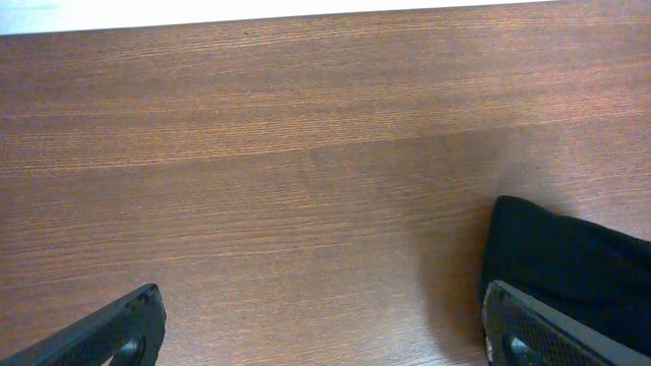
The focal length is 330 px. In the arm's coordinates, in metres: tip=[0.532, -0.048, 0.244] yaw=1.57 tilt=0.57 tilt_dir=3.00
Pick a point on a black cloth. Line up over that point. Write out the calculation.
Black cloth: pixel (573, 262)
Going straight down, the gripper lands at: (304, 242)
Error right in the image: about 0.230 m
Error up in the image: about -0.012 m
Image right, in the arm's axes = (cos(yaw), sin(yaw)) = (cos(1.57), sin(1.57)) = (0.001, 1.000)
Image up, in the arm's axes = (-sin(yaw), cos(yaw)) = (-1.000, 0.001)
Move = error right * image right + error up * image up = 0.230 * (0.001, 1.000) + (-0.012) * (-1.000, 0.001) = (0.012, 0.230) m
Target = tip + move = (0.532, -0.048) + (0.012, 0.230) = (0.544, 0.182) m
Length of the move = sqrt(0.012^2 + 0.230^2) = 0.230 m
Lined up already (within 0.02 m)? 0.230 >= 0.02, so no
